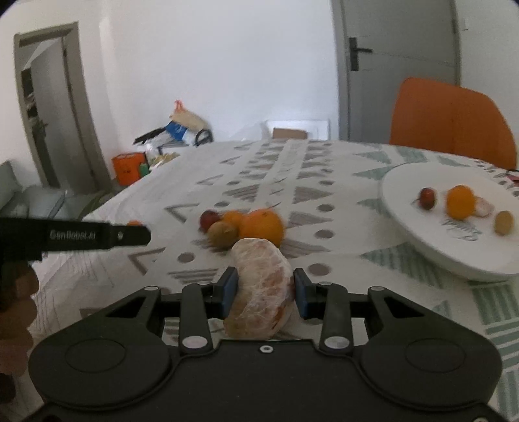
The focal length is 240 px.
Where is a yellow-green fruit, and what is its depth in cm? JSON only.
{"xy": [222, 235], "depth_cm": 22.4}
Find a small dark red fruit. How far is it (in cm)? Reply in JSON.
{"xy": [428, 195], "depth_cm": 23.0}
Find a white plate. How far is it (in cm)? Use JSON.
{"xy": [467, 248], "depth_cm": 17.9}
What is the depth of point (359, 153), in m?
0.41
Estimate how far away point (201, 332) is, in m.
0.06
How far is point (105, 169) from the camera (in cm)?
229.3
